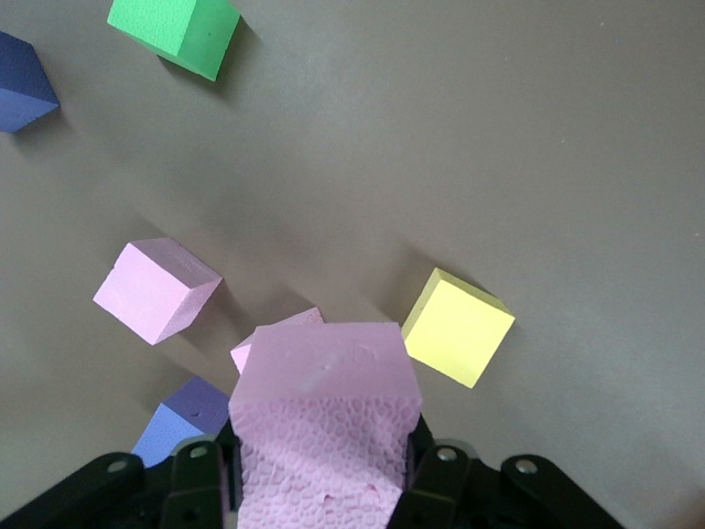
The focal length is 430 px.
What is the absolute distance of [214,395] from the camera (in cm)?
39.7

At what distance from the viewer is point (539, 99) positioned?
0.336 metres

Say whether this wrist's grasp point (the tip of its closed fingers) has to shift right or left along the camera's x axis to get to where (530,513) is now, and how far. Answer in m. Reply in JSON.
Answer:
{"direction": "right", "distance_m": 0.051}

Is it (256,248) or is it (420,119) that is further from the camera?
(256,248)

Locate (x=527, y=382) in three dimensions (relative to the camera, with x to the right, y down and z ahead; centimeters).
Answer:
(14.9, 9.9, 36.9)

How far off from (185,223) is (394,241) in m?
0.191

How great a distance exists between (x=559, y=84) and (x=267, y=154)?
24.4 cm

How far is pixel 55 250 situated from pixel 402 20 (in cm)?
38.2

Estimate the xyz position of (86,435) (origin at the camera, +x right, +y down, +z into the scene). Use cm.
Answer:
(-27.7, 17.1, 43.5)

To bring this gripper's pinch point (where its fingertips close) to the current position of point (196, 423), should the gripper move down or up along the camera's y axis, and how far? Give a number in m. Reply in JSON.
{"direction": "down", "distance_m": 0.066}

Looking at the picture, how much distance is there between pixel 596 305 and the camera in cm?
35.3

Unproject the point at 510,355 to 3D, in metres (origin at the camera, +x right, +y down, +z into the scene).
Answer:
(0.133, 0.074, 0.368)

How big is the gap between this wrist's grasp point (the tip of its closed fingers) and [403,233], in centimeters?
22.7

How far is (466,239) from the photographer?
359 millimetres

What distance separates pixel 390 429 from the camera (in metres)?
0.127

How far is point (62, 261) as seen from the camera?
1.348 ft

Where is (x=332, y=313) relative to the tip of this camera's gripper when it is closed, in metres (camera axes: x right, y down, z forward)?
(-0.011, -0.023, 0.218)

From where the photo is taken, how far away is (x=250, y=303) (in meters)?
0.391

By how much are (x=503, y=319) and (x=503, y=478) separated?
20.6cm

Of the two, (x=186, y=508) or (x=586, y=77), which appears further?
(x=586, y=77)

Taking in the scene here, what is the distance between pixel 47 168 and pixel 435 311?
0.381m

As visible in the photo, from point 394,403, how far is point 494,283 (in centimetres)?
26.0

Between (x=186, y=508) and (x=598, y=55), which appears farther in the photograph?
(x=598, y=55)

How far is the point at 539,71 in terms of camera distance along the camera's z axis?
13.13 inches

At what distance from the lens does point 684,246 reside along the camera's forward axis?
338 mm
